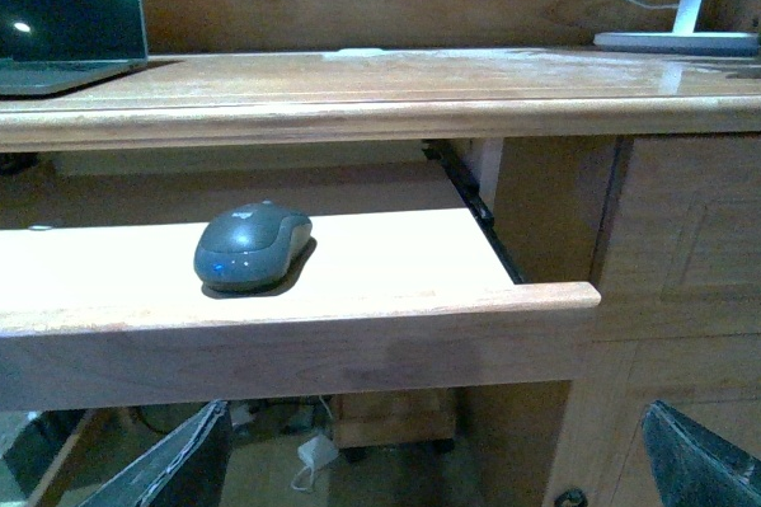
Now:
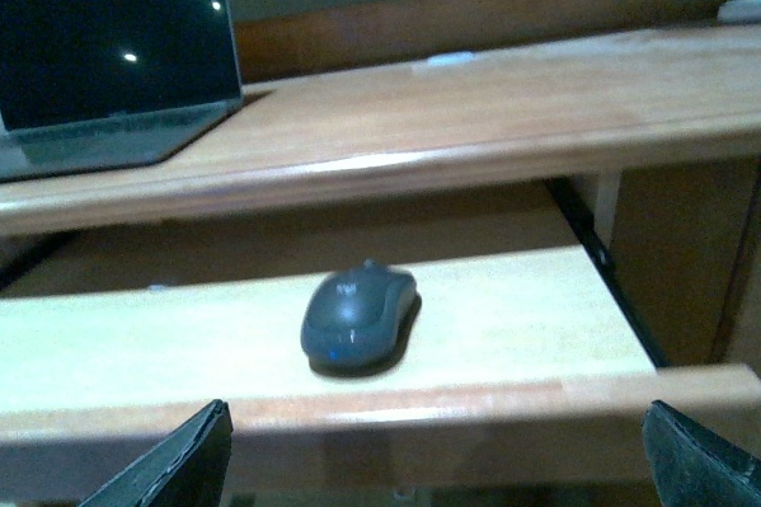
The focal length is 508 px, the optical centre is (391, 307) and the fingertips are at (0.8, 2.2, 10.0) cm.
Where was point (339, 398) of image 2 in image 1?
[228, 303]
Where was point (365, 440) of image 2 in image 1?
[251, 342]
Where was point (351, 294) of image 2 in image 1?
[246, 220]
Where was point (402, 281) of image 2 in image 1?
[297, 217]
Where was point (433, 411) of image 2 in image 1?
[319, 314]
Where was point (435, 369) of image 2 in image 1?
[323, 288]
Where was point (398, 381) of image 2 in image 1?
[287, 297]
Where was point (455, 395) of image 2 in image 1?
[340, 303]
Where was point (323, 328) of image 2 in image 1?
[216, 249]
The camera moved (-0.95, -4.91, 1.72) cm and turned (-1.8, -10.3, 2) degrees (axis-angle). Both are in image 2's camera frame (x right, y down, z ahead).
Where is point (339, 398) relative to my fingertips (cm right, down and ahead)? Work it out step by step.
Same point in image 1: (228, 303)
Lens distortion: small
With the camera's turn undone = (228, 303) rotated by (1.8, 10.3, -2) degrees = (324, 291)
Parallax in y = 291 - 398 = -107 px
Pixels from centre = 291 - 307 = -16 px
Depth = (focal length · move down - pixels from centre · move ahead) / parallax = (508 · (-4.91) - (-16) · 1.72) / (-107) = (-2494.28 - (-27.52)) / (-107) = -2466.76 / (-107) = 23.1 cm
Right of the camera = (x - centre x) · depth / focal length = (339 - 391) · 23.1 / 508 = -2.4 cm
Down from the camera = (y - centre y) · depth / focal length = (398 - 307) · 23.1 / 508 = 4.1 cm
Offset = (right, down, depth) - fingertips = (-2.4, 4.1, 23.1) - (0.8, 2.2, 10.0) = (-3.2, 1.9, 13.1) cm
Is that point where the fingertips would close? no
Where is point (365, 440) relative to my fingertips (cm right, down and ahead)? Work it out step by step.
Same point in image 1: (251, 342)
Lens distortion: small
With the camera's turn undone = (251, 342) rotated by (1.8, 10.3, -2) degrees = (347, 328)
Parallax in y = 328 - 440 = -112 px
Pixels from centre = 328 - 307 = 21 px
Depth = (focal length · move down - pixels from centre · move ahead) / parallax = (508 · (-4.91) - 21 · 1.72) / (-112) = (-2494.28 - 36.12) / (-112) = -2530.4 / (-112) = 22.6 cm
Right of the camera = (x - centre x) · depth / focal length = (365 - 391) · 22.6 / 508 = -1.2 cm
Down from the camera = (y - centre y) · depth / focal length = (440 - 307) · 22.6 / 508 = 5.9 cm
Offset = (right, down, depth) - fingertips = (-1.2, 5.9, 22.6) - (0.8, 2.2, 10.0) = (-2.0, 3.7, 12.6) cm
Is that point where the fingertips would close? no
